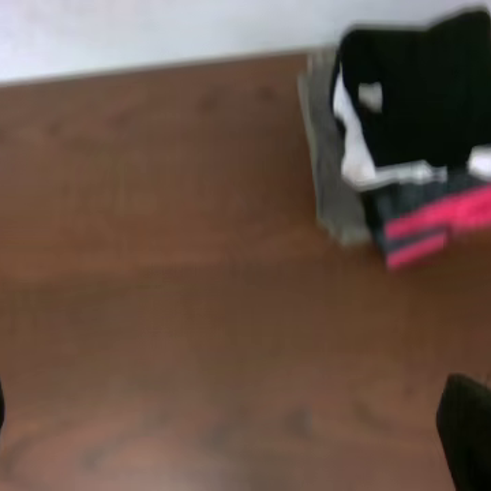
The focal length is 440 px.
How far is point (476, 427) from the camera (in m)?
0.08
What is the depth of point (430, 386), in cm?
49.4
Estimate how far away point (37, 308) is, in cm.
57.2
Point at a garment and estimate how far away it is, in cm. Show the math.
Location: (448, 108)
Edges: (421, 30), (444, 178)
Size in pixels = √((444 − 421)² + (178 − 30)²) = 150 px
Actual size ≈ 17.7 cm
Depth = focal length × actual size / size in pixels = 440 × 17.7 / 150 = 51.9 cm
